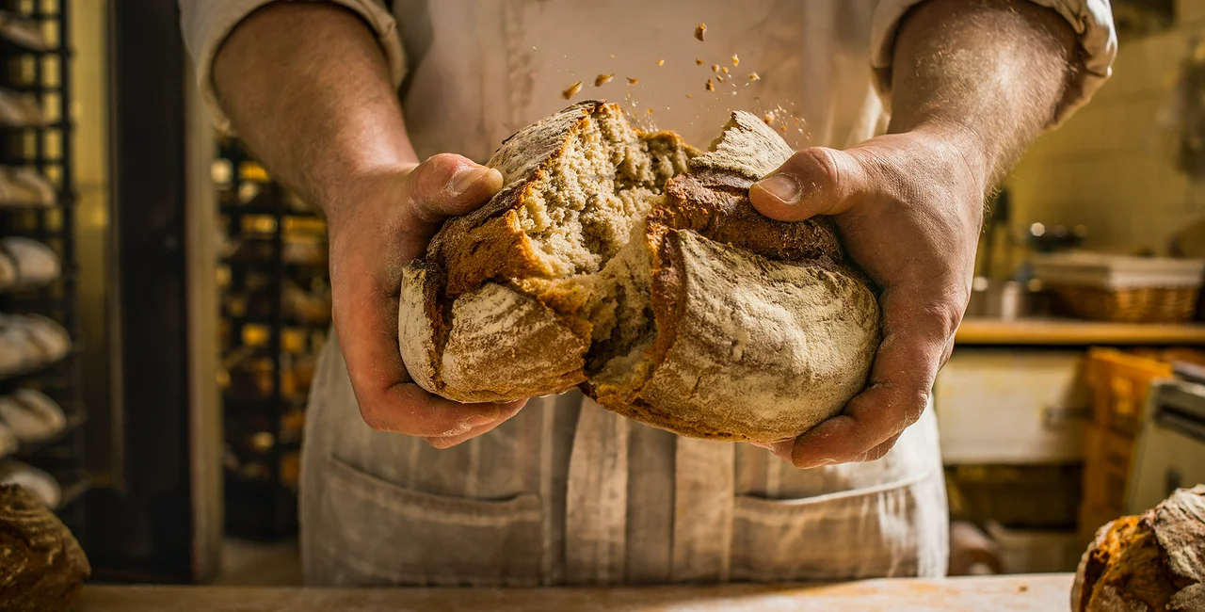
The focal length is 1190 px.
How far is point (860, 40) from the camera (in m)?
0.686
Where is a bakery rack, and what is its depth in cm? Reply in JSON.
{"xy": [267, 337], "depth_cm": 180.9}
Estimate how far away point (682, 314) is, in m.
0.544
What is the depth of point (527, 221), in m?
0.564
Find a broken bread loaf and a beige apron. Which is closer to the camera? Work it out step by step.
Broken bread loaf: pixel (641, 285), depth ≈ 56.5 cm
Beige apron: pixel (601, 505), depth ≈ 79.9 cm
Compare the depths: 56.5 < 79.9
Answer: broken bread loaf
